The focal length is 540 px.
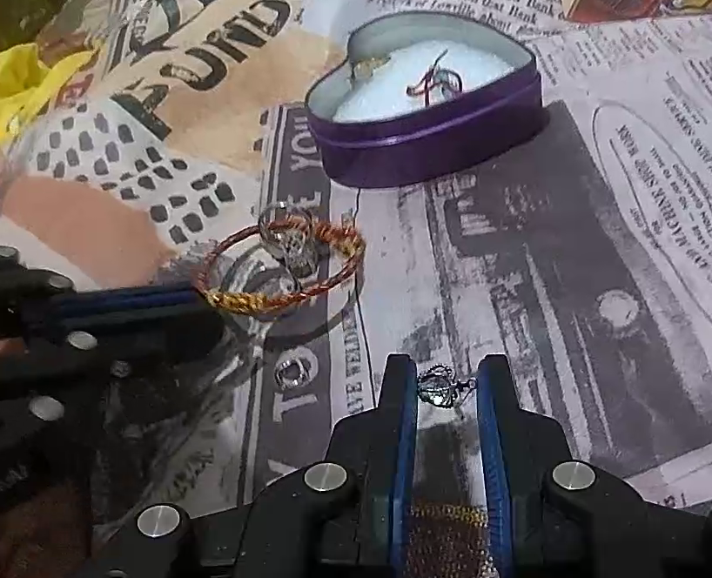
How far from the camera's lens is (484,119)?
200mm

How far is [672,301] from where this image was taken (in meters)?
0.144

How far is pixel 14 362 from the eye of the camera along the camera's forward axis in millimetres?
102

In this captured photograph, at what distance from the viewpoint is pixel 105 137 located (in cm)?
24.3

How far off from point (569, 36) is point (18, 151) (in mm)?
299

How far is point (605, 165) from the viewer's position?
7.68 inches

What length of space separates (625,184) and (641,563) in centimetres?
16.7

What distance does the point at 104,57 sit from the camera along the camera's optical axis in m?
0.362

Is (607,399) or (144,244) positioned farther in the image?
(144,244)

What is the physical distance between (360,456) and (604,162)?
0.548 ft

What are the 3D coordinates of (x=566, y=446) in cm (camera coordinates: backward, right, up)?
(-8.4, 3.5, -2.8)

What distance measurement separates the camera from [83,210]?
21.1 cm

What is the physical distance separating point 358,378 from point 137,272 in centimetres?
9.5

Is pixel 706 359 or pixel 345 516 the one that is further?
pixel 706 359

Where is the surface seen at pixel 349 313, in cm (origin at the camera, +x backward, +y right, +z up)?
(-18.0, -0.2, -0.8)

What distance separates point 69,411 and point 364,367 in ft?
0.296

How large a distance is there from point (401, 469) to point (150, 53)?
332 millimetres

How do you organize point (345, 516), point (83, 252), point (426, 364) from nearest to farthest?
1. point (345, 516)
2. point (426, 364)
3. point (83, 252)

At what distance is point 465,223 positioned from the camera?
0.623 ft

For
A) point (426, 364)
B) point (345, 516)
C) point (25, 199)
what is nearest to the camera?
point (345, 516)

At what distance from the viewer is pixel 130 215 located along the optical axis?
0.212m

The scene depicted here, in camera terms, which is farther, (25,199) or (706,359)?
(25,199)

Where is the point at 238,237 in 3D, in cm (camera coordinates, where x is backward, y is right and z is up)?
(-21.7, -4.9, 2.0)
